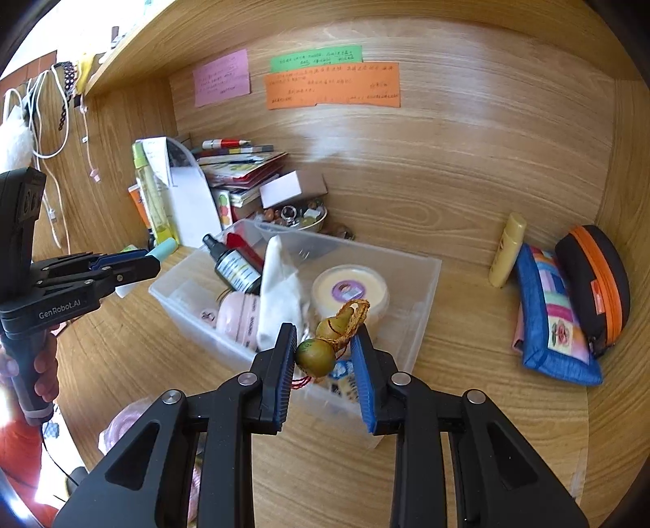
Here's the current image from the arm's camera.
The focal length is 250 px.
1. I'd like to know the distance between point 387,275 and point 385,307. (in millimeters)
68 mm
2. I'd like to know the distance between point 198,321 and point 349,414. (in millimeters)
137 mm
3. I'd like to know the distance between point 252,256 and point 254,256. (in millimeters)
3 mm
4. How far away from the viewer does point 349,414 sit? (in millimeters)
The depth is 131 mm.
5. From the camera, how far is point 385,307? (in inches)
Point 385,307 sits about 7.9 in away.
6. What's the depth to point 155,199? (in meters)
About 0.360 m.
